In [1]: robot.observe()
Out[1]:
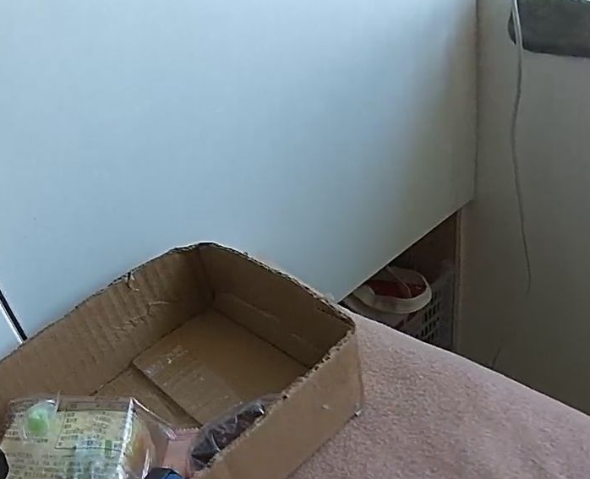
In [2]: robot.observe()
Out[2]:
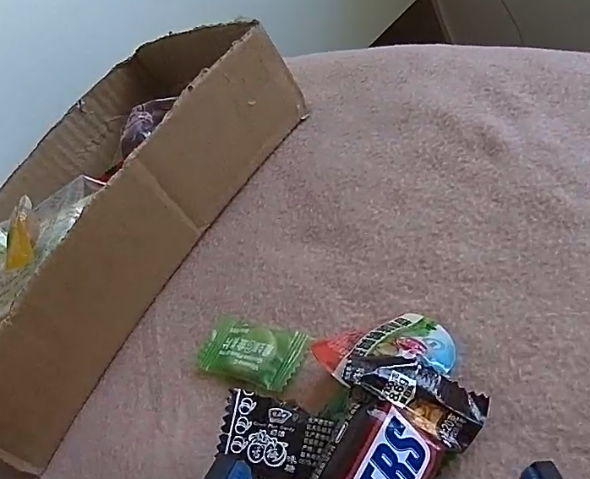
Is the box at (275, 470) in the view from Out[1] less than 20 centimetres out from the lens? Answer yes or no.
no
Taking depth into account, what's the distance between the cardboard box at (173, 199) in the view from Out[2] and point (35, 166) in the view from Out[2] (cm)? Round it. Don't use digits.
seventeen centimetres
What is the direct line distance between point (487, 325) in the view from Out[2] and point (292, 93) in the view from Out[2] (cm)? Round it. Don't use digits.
eighteen centimetres
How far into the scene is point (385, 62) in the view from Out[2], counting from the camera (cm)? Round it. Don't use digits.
twenty-nine centimetres
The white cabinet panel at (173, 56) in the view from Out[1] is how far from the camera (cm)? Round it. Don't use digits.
thirty-six centimetres
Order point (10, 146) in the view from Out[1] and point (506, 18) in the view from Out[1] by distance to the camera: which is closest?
point (10, 146) in the view from Out[1]
